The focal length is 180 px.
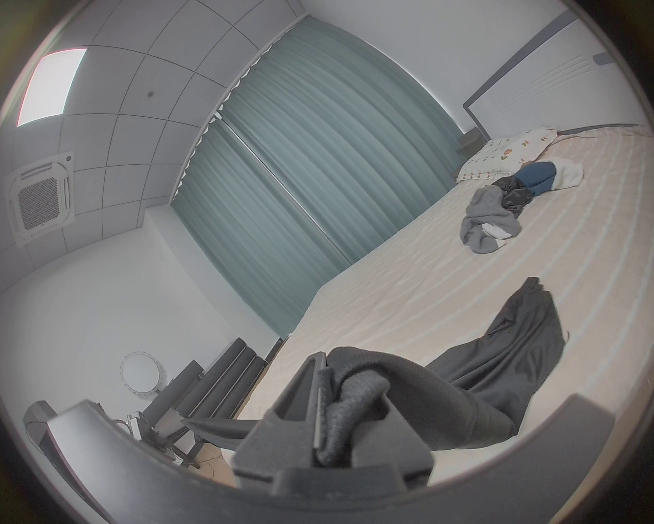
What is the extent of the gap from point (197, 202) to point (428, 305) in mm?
2869

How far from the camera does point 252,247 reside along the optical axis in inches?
82.69

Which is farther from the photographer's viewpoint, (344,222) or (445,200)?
(344,222)

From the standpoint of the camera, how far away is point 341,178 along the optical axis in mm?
1575

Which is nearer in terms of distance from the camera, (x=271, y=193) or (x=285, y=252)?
(x=271, y=193)

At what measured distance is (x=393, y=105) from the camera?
1209mm

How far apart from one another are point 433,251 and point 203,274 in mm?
2680

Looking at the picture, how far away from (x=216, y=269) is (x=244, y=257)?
0.624 metres

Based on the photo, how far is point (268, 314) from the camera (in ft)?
8.070

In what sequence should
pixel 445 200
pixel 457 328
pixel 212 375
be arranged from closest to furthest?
pixel 457 328, pixel 445 200, pixel 212 375

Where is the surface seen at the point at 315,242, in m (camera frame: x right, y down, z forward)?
(-0.115, -0.216, 1.866)

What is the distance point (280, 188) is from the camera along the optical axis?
68.72 inches

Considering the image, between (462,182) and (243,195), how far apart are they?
2.156m

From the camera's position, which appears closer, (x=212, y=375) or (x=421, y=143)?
(x=421, y=143)

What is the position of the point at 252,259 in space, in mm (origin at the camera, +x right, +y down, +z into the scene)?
(-952, -43, 2169)

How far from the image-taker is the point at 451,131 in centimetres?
116.5

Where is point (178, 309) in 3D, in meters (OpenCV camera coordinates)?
(-2.031, 0.642, 1.937)

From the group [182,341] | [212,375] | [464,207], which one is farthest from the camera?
[182,341]

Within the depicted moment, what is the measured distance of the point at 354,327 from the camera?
64.2 cm

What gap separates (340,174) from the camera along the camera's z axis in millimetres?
1563

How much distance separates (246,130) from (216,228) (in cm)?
131.7

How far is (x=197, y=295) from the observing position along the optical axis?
80.60 inches

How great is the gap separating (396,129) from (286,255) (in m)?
1.733
